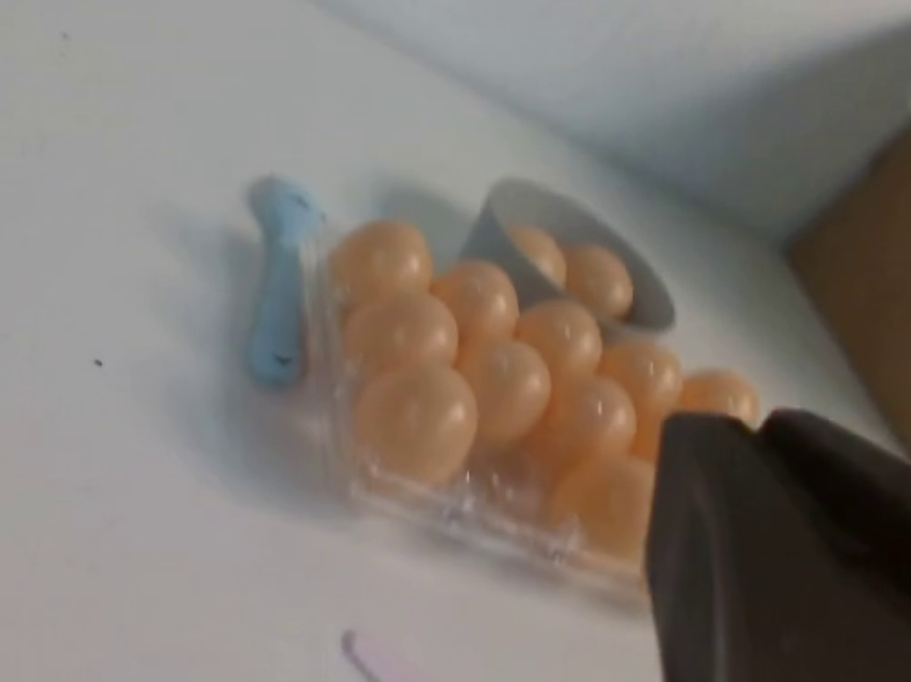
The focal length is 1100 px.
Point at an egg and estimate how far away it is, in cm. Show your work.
Position in the image: (413, 419)
Opposite edges: (396, 475), (433, 364)
Size in the image = √((433 - 396)² + (475 - 364)²) = 117 px
Actual size ≈ 4.1 cm
Distance from the camera = focal length · actual size / size in the image = 1100 · 4.1 / 117 = 38.5 cm
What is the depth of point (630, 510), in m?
0.407
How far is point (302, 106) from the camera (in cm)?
66.0
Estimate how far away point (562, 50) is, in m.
0.847
